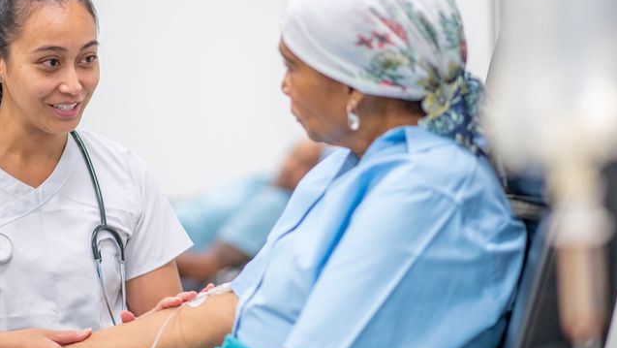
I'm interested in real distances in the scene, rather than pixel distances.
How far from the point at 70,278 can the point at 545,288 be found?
0.84 m

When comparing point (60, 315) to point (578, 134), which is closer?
point (578, 134)

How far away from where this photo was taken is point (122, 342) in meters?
1.53

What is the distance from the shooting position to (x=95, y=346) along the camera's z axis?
1.52 meters

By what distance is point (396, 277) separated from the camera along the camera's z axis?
1196 mm

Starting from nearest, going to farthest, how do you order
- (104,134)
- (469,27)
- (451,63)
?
1. (451,63)
2. (469,27)
3. (104,134)

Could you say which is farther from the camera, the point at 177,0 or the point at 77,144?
the point at 177,0

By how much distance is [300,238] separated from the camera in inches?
52.1

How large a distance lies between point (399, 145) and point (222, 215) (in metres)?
2.40

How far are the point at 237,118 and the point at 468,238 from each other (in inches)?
114

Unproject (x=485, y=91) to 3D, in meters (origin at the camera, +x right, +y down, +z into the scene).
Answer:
(0.25, -0.12, 1.40)

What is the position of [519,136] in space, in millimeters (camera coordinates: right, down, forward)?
(258, -46, 1227)

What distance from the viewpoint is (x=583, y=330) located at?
120 centimetres

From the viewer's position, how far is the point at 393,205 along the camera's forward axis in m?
1.21

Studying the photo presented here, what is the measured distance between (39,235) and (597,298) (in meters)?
0.95

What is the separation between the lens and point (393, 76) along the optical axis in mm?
1286

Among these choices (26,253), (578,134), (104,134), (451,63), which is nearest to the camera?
(578,134)

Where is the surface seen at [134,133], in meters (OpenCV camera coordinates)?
(-0.70, -0.16, 3.95)

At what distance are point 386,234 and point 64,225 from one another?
728 mm

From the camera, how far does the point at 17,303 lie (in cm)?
165

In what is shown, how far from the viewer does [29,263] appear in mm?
1656

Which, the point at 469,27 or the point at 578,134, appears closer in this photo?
the point at 578,134

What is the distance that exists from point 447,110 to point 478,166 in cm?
9
